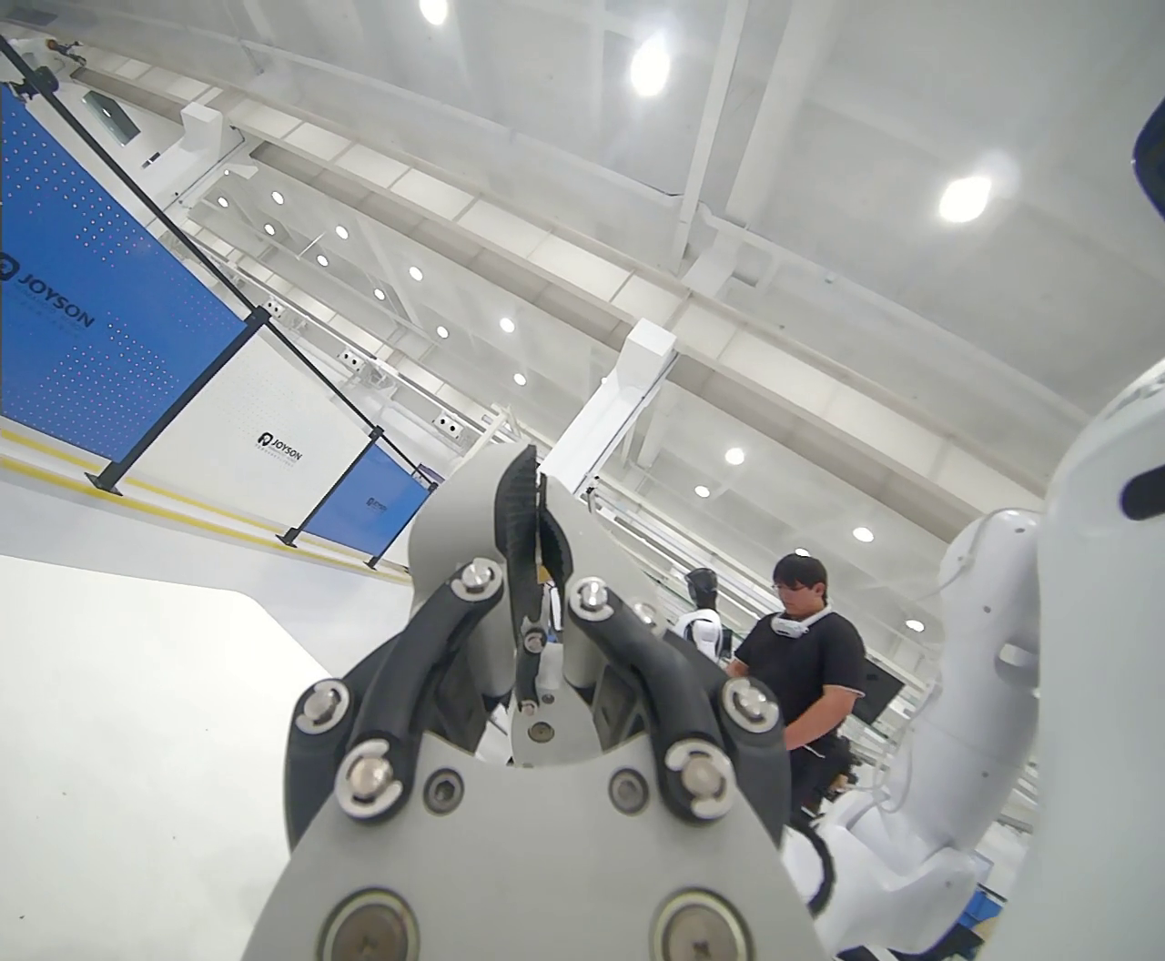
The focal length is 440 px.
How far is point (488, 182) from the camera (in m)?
7.841
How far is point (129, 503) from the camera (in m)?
1.942
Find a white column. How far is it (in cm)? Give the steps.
Position in the image: (644, 361)
Edge pixels: (594, 394), (633, 420)
Size in pixels = sqrt((633 - 594)^2 + (420 - 394)^2) = 47 px
Physical size: about 75.1 cm
Depth = focal length * physical size / size in pixels = 440 * 75.1 / 47 = 703.1 cm
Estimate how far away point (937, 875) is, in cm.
30.7
